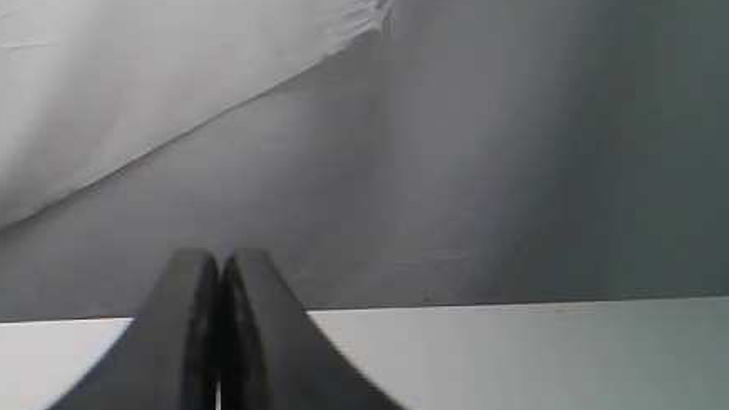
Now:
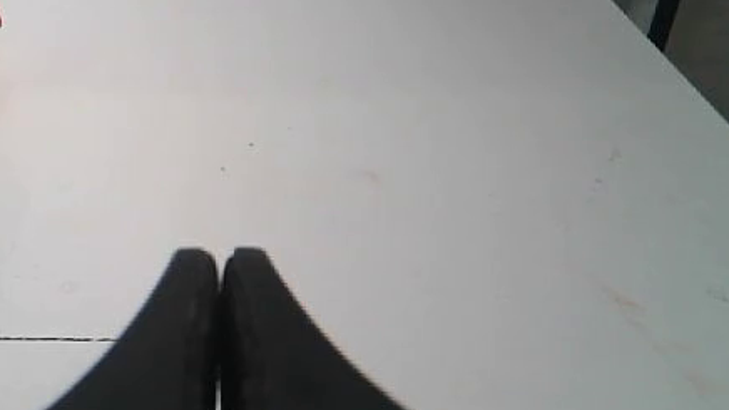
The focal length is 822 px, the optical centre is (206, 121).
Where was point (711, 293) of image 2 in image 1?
out of view
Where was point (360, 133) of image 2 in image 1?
out of view
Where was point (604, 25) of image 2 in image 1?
out of view
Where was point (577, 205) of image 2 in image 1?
out of view
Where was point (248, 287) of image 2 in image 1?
on the gripper
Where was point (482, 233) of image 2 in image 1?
out of view
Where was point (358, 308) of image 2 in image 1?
out of view
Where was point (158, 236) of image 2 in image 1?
out of view
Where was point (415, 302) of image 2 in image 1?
out of view
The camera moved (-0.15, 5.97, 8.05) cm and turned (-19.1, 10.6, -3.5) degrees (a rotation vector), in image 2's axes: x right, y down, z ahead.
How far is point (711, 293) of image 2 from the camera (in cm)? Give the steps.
Match in image 1: out of view, so can't triangulate
Depth ≈ 37.5 cm
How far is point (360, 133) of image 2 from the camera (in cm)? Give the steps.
Match in image 1: out of view, so can't triangulate
Depth ≈ 47.3 cm
